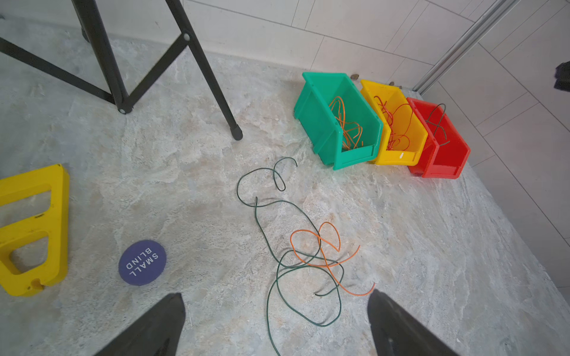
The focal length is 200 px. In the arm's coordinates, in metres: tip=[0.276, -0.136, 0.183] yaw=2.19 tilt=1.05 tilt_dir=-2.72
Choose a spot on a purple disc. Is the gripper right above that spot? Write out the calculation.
Purple disc: at (143, 258)
Going straight down, the gripper lands at: (230, 310)
Offset right in the picture ≈ -0.107 m
Offset up in the picture ≈ 0.049 m
Picture right, in the arm's axes = (cos(yaw), sin(yaw)) = (cos(2.19), sin(2.19)) = (-0.580, 0.814)
Picture up, in the arm's axes = (-sin(yaw), cos(yaw)) = (-0.814, -0.580)
Move = offset right × picture right + offset up × picture up = -0.107 × (-0.580, 0.814) + 0.049 × (-0.814, -0.580) = (0.022, -0.116) m
Target = tip + move = (0.276, -0.136) + (0.022, -0.116) = (0.298, -0.252) m
Length of the move = √(0.022² + (-0.116)²) = 0.118 m
Lined up (within 0.02 m)? 0.118 ≥ 0.02, so no
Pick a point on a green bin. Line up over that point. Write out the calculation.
Green bin: at (325, 85)
Going straight down, the gripper lands at: (230, 310)
Offset right in the picture ≈ 0.144 m
Offset up in the picture ≈ 0.384 m
Picture right, in the arm's axes = (cos(yaw), sin(yaw)) = (cos(2.19), sin(2.19)) = (-0.580, 0.814)
Picture up, in the arm's axes = (-sin(yaw), cos(yaw)) = (-0.814, -0.580)
Move = offset right × picture right + offset up × picture up = 0.144 × (-0.580, 0.814) + 0.384 × (-0.814, -0.580) = (-0.396, -0.106) m
Target = tip + move = (0.276, -0.136) + (-0.396, -0.106) = (-0.120, -0.242) m
Length of the move = √((-0.396)² + (-0.106)²) = 0.410 m
Lined up to begin with (within 0.02 m)? 0.410 ≥ 0.02, so no
